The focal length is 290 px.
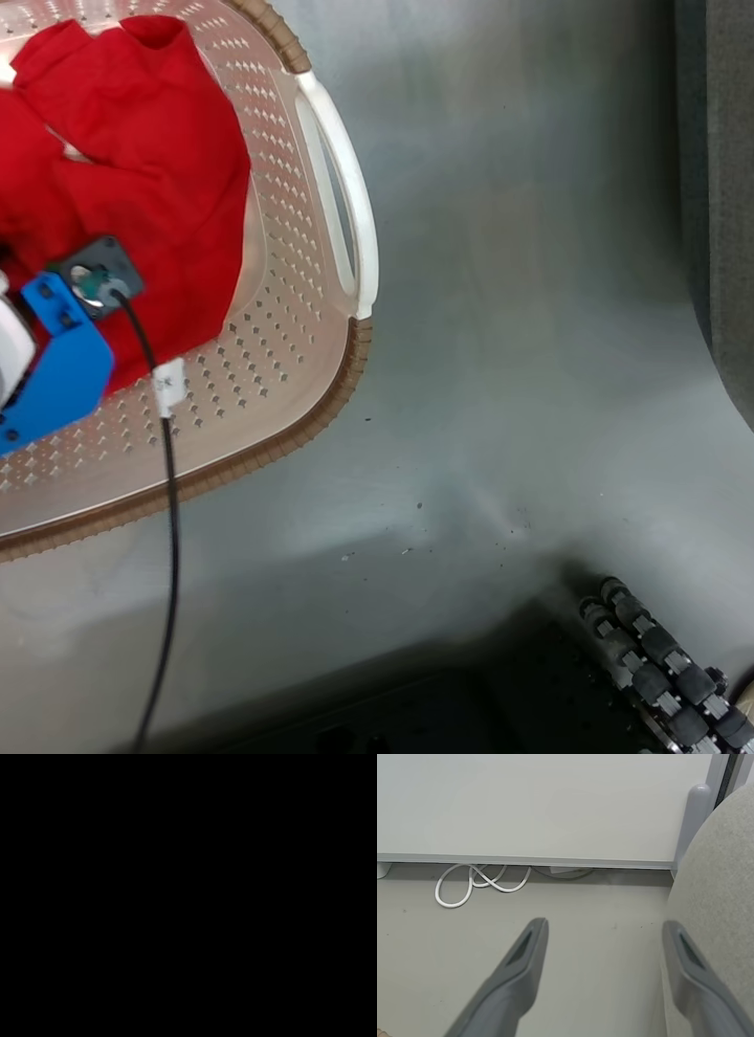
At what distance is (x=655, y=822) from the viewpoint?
544 mm

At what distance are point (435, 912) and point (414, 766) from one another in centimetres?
26.9

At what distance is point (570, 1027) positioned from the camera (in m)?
0.413

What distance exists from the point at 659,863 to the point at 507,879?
0.346 meters

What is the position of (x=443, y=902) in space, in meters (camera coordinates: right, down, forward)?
(-0.250, 0.016, 0.639)

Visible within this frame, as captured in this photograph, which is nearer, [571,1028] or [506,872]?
[571,1028]

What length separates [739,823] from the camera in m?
0.211

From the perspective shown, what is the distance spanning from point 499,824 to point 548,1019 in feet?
1.211

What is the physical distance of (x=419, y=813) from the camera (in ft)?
1.926

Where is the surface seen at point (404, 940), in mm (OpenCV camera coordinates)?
(-292, 84, 568)

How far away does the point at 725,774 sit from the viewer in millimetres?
483

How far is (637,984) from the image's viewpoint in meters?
0.460

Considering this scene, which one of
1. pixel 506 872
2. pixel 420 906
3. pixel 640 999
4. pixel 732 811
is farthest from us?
pixel 506 872

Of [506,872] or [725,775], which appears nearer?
[725,775]

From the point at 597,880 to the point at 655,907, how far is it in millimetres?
155

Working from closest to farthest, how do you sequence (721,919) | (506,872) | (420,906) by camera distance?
(721,919), (420,906), (506,872)

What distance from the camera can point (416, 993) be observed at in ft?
1.564

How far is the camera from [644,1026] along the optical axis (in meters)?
0.403

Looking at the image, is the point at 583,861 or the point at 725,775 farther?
the point at 583,861

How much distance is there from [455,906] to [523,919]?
14.6 cm

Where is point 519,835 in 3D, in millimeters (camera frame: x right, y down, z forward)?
(-88, -116, 593)

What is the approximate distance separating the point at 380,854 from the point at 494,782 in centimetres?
30.6

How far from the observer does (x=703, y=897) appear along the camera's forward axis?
221 millimetres
